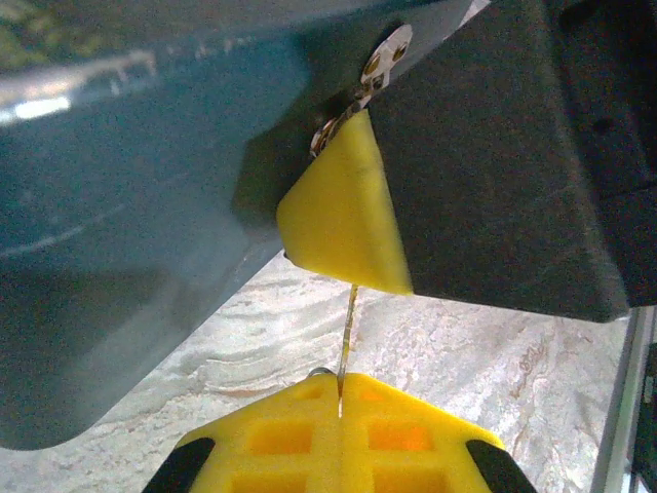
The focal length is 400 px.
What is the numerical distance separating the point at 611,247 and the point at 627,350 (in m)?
0.427

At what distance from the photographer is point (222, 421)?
0.070 metres

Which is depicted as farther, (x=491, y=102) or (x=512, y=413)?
(x=512, y=413)

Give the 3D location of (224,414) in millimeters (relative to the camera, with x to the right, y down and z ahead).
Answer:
(-38, 58, 139)

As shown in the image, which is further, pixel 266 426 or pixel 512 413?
pixel 512 413

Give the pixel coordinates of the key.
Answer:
(348, 329)

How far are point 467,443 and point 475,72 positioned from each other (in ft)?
0.194

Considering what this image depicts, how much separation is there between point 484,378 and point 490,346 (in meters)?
0.025

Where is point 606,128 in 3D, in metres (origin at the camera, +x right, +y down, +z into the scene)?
(0.044, -0.019, 0.064)

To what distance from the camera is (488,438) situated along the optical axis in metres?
0.064

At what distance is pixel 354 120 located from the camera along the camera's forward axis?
0.075m

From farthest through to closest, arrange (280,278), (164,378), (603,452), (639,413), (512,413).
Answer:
(639,413)
(603,452)
(512,413)
(280,278)
(164,378)

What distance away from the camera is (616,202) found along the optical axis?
0.217ft

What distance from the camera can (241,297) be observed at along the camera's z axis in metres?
0.161

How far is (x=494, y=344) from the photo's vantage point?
0.257 m

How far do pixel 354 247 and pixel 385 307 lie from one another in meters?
0.134

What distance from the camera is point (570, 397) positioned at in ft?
0.949

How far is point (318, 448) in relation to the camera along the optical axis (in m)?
0.062
